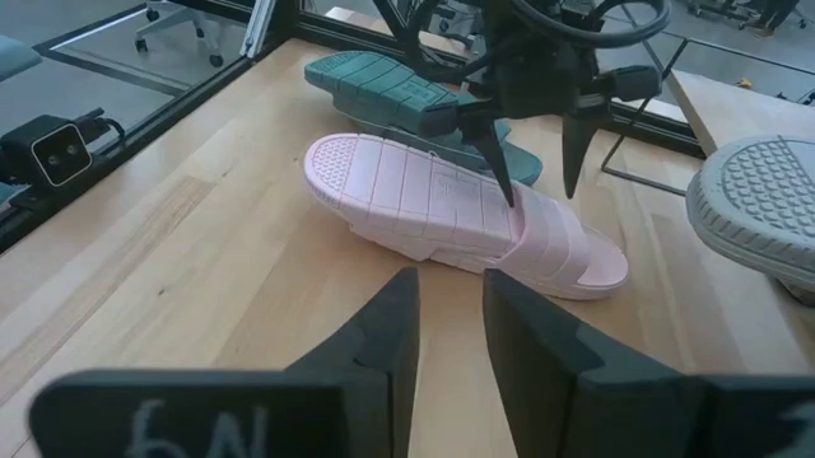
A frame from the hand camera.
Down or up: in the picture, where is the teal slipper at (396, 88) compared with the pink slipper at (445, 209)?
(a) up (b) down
(a) up
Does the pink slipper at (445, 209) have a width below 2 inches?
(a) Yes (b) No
(b) No
